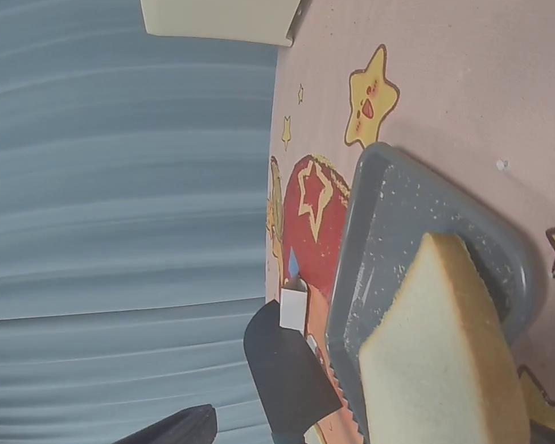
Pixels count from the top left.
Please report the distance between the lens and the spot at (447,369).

Roughly 0.063 m

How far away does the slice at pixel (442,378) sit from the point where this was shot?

Roughly 0.065 m

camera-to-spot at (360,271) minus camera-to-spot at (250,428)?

Roughly -1.615 m

